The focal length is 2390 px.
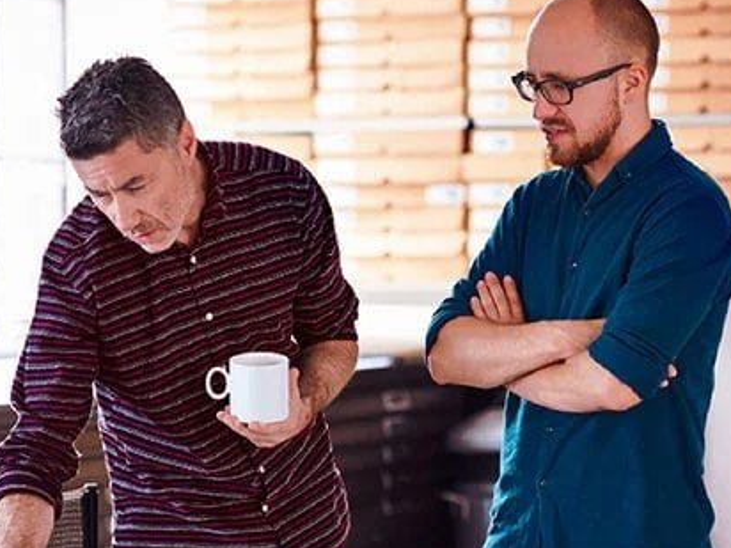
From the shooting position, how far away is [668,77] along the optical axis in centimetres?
673

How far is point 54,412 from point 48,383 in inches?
1.8

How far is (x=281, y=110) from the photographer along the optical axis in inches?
288

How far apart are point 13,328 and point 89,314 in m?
3.80

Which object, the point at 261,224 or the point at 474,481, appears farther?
the point at 474,481

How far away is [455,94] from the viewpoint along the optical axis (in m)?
7.06

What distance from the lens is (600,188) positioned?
369cm

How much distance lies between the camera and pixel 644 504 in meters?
3.55

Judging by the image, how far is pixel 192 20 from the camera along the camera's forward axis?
7.43 meters

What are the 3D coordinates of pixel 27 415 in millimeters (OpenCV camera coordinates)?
(-509, 214, 3580)

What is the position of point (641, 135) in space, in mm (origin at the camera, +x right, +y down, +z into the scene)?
(426, -214, 3696)

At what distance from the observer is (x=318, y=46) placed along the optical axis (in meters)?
7.28

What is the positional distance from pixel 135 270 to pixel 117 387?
188 millimetres

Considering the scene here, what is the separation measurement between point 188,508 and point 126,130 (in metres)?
0.62

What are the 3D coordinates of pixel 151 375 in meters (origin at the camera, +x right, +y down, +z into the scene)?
(-0.33, 0.16, 3.65)

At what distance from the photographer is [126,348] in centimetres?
365

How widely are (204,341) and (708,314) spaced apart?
0.78 metres

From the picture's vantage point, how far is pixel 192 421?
3649mm

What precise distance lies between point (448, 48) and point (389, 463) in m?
1.25

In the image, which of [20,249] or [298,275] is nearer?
[298,275]

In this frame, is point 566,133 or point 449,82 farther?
point 449,82
